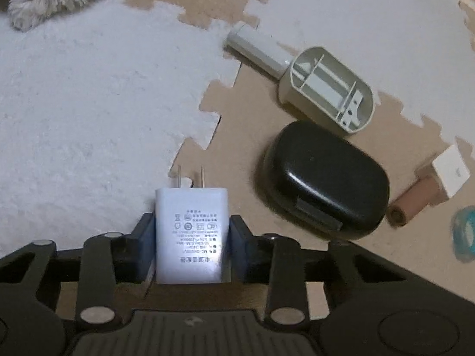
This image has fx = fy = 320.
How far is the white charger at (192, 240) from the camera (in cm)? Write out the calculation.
Physical size ~ 4.4 cm
Edges: (192, 185), (192, 283)
Size in pixels = 283 - 185 = 98 px
Depth = focal length * physical size / size in pixels = 320 * 4.4 / 98 = 14.4 cm
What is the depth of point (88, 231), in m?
0.163
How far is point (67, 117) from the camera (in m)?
0.188
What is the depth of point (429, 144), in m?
0.210
